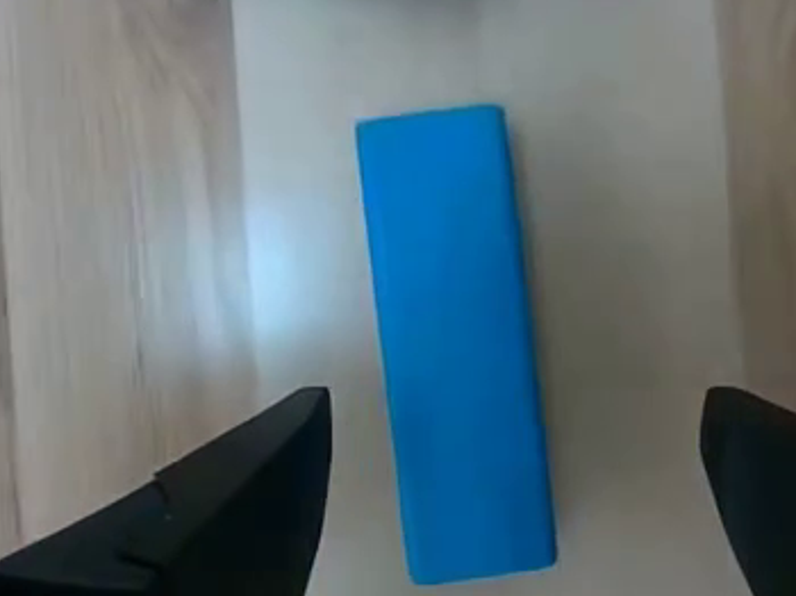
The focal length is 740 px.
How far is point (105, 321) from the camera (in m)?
0.13
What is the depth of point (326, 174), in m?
0.13
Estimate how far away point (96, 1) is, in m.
0.13
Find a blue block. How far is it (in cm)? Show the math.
Position in the image: (444, 230)
Edges: (429, 112), (484, 575)
Size in the image = sqrt((484 - 429)^2 + (575 - 112)^2) = 466 px
Physical size: about 8.1 cm
Distance = focal length * physical size / size in the image = 740 * 8.1 / 466 = 12.9 cm
